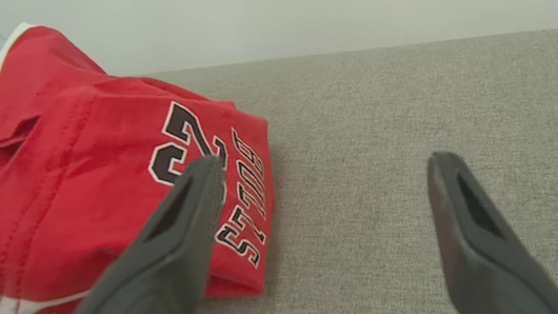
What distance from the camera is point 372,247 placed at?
0.706 feet

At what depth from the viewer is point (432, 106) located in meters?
0.294

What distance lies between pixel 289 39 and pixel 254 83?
21.0cm

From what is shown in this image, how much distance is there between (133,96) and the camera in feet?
0.639

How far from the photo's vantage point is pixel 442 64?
34.2cm

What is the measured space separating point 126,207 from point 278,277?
0.246 ft

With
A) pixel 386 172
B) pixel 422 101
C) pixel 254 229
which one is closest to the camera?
pixel 254 229

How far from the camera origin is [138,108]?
0.191m

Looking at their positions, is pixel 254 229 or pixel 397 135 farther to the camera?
pixel 397 135

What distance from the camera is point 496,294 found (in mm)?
74

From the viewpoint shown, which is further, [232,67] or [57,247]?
[232,67]

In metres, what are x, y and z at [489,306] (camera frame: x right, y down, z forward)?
(0.032, 0.023, 0.075)

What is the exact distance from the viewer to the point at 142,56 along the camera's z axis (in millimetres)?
665

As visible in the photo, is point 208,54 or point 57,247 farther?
point 208,54

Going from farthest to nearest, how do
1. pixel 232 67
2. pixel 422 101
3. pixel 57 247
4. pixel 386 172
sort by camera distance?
pixel 232 67 → pixel 422 101 → pixel 386 172 → pixel 57 247

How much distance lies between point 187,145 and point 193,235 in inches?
4.24

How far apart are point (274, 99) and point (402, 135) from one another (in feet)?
0.357

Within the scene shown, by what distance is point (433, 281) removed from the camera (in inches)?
7.61

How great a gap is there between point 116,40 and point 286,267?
525mm

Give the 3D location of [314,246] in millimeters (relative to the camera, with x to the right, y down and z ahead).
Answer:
(16, 39, 226)

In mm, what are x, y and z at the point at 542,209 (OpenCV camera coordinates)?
(111, 22, 206)

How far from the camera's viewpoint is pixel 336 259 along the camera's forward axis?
21.6 centimetres

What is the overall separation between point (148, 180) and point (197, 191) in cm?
8.6
